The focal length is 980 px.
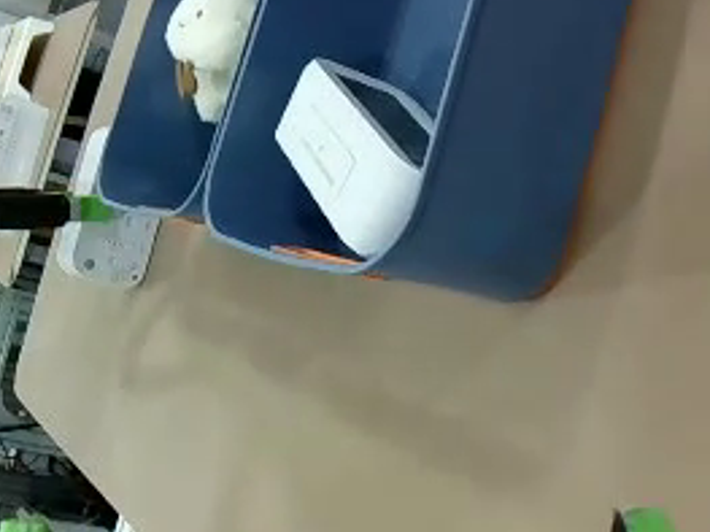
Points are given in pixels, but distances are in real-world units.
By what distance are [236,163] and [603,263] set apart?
8.66 inches

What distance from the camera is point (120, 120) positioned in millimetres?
704

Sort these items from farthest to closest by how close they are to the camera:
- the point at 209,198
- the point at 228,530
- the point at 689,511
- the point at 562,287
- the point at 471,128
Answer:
1. the point at 228,530
2. the point at 209,198
3. the point at 562,287
4. the point at 471,128
5. the point at 689,511

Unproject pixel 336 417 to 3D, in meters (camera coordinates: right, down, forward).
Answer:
(-0.010, 0.085, 0.550)

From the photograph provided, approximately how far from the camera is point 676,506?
0.353 metres

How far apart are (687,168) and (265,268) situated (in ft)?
1.100

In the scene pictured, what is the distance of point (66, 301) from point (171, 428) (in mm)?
342

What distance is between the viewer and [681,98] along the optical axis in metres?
0.403

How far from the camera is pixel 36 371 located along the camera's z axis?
3.395 ft

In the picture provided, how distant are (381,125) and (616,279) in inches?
5.74

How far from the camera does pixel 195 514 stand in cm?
65.5

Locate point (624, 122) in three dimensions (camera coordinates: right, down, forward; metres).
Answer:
(0.121, -0.064, 0.426)

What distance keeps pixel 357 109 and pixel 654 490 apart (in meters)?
0.214

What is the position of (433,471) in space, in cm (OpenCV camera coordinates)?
(3.9, 10.0, 47.1)

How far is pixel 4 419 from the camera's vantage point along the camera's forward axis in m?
1.855

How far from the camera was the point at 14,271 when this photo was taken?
6.055 feet

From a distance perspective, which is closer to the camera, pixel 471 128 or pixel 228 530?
pixel 471 128

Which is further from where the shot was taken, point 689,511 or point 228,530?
point 228,530

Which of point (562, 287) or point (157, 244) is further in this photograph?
point (157, 244)

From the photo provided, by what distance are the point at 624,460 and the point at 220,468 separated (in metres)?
0.337

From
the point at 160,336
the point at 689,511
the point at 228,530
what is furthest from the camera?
the point at 160,336

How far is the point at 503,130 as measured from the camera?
0.393 m

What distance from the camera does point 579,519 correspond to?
15.29 inches
